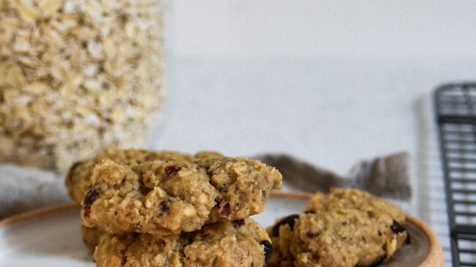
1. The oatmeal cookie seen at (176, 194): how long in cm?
6.8
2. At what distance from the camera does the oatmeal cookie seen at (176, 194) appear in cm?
57.2
